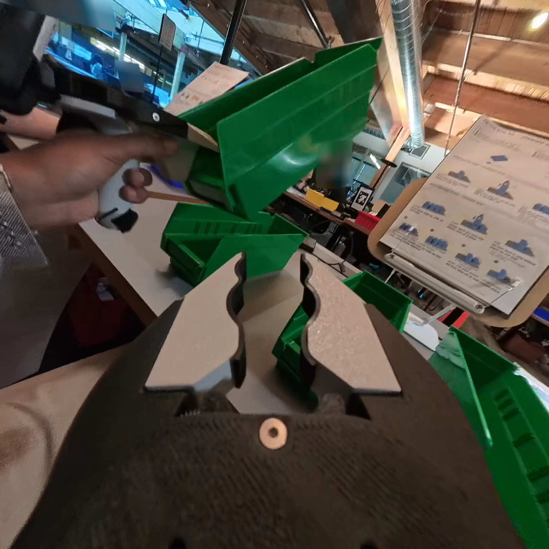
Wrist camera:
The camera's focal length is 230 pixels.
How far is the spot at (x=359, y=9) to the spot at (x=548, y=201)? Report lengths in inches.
Approximately 144.9 inches
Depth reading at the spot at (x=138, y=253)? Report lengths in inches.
Approximately 14.6 inches
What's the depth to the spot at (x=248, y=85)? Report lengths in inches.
Approximately 11.4 inches
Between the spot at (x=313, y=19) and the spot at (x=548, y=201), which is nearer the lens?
The spot at (x=548, y=201)
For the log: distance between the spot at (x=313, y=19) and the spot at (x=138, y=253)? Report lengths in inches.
Approximately 212.0 inches
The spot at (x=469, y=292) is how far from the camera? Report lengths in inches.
Approximately 18.9 inches
